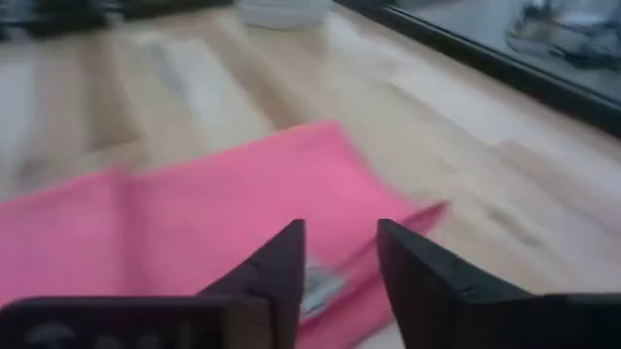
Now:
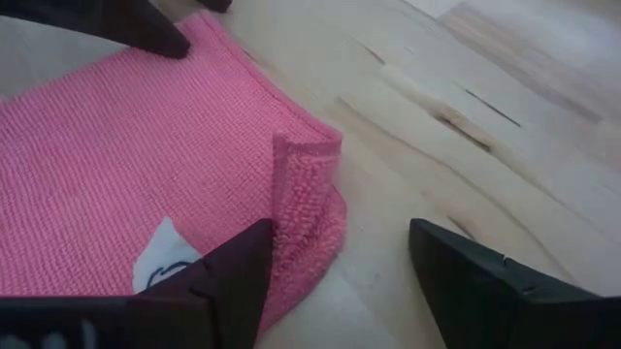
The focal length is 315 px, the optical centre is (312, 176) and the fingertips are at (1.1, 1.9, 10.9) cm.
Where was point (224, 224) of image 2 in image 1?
[345, 251]
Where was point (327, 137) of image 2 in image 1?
[425, 206]
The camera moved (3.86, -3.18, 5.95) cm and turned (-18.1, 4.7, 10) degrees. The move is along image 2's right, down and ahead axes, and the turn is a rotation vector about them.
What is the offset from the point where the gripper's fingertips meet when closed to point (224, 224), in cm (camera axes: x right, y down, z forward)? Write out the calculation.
Match in image 1: (345, 251)
Lens distortion: small
With the camera's turn undone = (345, 251) rotated by (18.1, -4.7, -10) degrees = (322, 146)
Parallax in x = 322 - 224 = 98 px
Pixels from centre = 322 - 312 = 10 px
Depth = (focal length * move right - pixels from centre * move ahead) / parallax = (315 * 3.86 - 10 * 5.95) / 98 = (1215.9 - 59.5) / 98 = 1156.4 / 98 = 11.8 cm
Right of the camera = (x - centre x) * depth / focal length = (224 - 312) * 11.8 / 315 = -3.3 cm
Down from the camera = (y - centre y) * depth / focal length = (224 - 176) * 11.8 / 315 = 1.8 cm
Offset = (right, down, depth) - fingertips = (-3.3, 1.8, 11.8) - (1.1, 1.9, 10.9) = (-4.4, -0.1, 0.9) cm
Between the fingers? maybe
